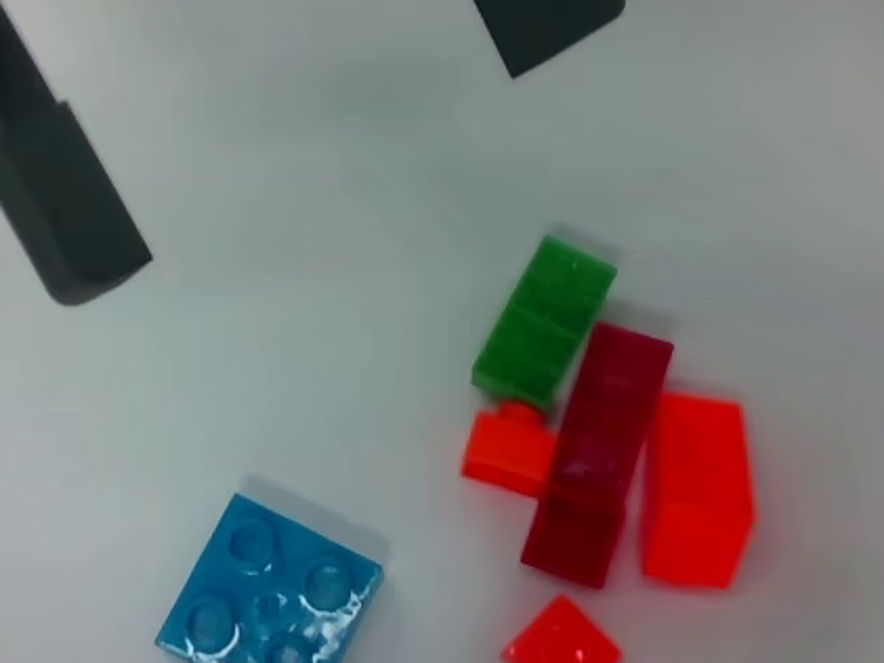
1. camera to the green block at pixel (561, 292) distance pls
Roughly is fine.
25 cm
